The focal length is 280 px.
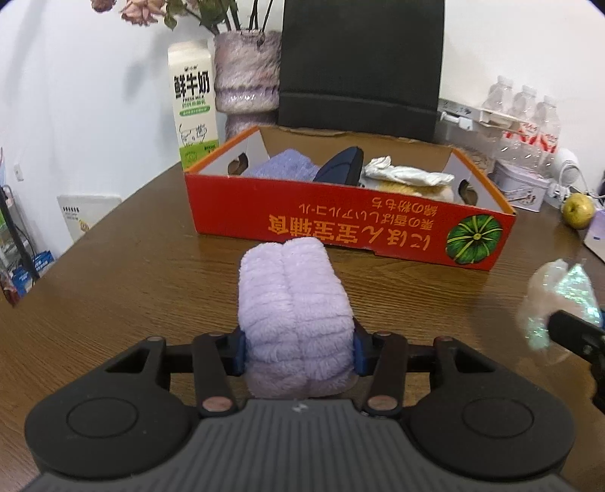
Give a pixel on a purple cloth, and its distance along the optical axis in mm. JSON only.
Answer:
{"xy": [281, 168], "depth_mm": 347}

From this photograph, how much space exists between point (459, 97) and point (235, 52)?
417 millimetres

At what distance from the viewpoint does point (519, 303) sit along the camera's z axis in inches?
8.28

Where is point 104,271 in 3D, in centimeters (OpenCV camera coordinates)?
(-20.3, 1.9, 24.1)

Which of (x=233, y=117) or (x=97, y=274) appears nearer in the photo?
(x=97, y=274)

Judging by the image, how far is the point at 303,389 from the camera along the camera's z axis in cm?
11.2

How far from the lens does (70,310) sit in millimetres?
194

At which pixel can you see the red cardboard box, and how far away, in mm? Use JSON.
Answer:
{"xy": [352, 231], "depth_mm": 252}

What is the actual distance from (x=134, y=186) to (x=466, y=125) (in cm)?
81.7

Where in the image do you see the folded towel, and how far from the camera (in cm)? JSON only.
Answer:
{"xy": [294, 314], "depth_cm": 11.7}

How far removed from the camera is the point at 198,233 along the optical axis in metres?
0.29

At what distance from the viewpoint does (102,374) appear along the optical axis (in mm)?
60

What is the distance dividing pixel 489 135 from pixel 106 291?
54.4cm

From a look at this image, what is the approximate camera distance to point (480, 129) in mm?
341

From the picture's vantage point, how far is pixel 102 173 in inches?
27.31

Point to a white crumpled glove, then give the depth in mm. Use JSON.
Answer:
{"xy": [404, 174], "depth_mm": 255}

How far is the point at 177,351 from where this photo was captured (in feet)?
0.30

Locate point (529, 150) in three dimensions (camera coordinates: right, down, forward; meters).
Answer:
(0.446, -0.199, 0.389)

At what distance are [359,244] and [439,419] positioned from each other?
0.709 ft

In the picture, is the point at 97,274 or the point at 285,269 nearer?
the point at 285,269

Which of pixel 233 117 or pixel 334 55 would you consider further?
pixel 233 117
